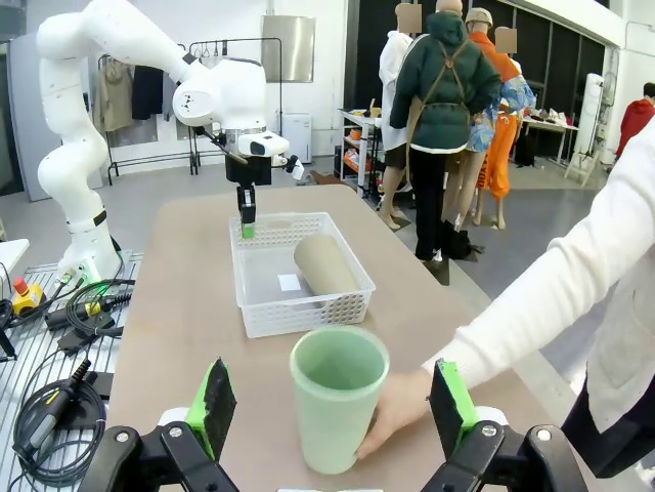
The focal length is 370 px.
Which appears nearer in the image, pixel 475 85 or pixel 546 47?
pixel 475 85

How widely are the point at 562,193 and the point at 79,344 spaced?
4445 mm

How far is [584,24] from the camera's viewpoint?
10.631ft

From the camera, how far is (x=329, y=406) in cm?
27.7

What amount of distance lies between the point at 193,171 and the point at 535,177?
392.7 centimetres

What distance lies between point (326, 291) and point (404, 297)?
16.1 centimetres

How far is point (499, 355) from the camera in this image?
354mm

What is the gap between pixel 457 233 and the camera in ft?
7.75

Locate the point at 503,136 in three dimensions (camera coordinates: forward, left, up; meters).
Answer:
(2.355, -1.218, 0.852)

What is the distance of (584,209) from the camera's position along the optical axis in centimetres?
329.3

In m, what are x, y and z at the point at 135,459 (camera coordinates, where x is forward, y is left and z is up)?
(0.079, 0.052, -0.054)

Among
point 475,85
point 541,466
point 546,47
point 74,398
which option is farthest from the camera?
point 546,47

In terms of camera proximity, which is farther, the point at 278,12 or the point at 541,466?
the point at 278,12

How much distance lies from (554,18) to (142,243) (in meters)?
4.99

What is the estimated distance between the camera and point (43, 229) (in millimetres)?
2614

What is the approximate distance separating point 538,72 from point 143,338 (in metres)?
5.00

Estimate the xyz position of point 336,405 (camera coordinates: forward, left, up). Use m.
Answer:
(0.275, -0.004, -0.116)

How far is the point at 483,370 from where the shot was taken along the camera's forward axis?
0.36 meters

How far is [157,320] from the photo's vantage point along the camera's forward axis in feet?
1.90

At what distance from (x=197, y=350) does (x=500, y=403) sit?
0.45 m

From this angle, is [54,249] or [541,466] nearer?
[541,466]

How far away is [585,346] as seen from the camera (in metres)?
1.65

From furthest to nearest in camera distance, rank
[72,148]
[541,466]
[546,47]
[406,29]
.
[546,47] → [406,29] → [72,148] → [541,466]
